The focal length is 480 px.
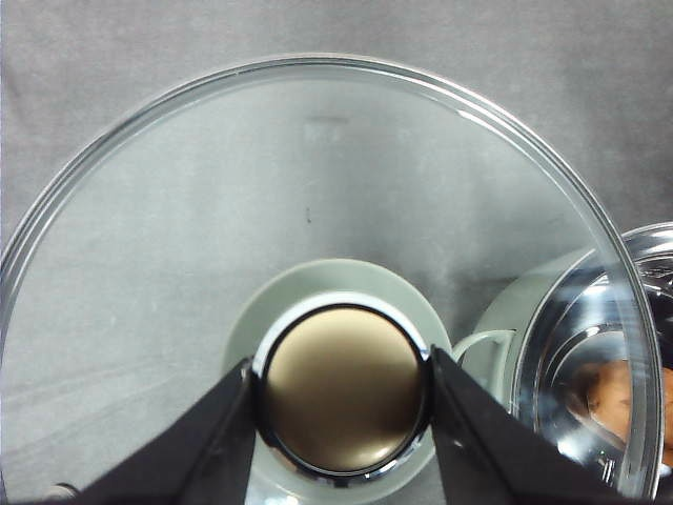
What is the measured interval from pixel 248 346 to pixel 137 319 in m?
0.319

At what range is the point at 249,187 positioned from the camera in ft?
1.473

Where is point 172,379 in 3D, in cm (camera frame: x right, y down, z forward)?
(-14.9, 10.8, 40.5)

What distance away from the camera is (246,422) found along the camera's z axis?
10.3 cm

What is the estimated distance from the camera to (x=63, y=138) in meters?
0.461

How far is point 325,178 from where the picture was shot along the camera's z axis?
45.2cm

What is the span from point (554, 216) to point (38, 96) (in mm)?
511

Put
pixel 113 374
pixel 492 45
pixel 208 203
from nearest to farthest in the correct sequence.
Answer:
pixel 113 374, pixel 208 203, pixel 492 45

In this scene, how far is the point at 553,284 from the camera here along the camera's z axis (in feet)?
0.998

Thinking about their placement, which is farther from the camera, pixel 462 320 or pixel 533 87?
pixel 533 87

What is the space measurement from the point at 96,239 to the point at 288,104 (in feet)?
0.719

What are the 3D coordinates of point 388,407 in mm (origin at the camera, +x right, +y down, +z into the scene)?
(9, 35, 107)

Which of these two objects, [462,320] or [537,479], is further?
[462,320]

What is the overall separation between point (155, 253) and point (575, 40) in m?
0.460

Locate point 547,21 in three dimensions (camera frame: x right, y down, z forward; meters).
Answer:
(0.201, -0.235, 0.490)

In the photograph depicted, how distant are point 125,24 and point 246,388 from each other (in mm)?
516

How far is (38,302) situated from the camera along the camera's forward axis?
0.421 m

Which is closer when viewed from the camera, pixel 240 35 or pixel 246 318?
pixel 246 318

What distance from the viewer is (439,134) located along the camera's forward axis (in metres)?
0.462

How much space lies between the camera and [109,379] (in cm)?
40.5

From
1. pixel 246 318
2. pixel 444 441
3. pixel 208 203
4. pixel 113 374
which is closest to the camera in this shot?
pixel 444 441

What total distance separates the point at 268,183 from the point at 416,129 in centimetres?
15.2

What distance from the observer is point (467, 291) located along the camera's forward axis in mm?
423
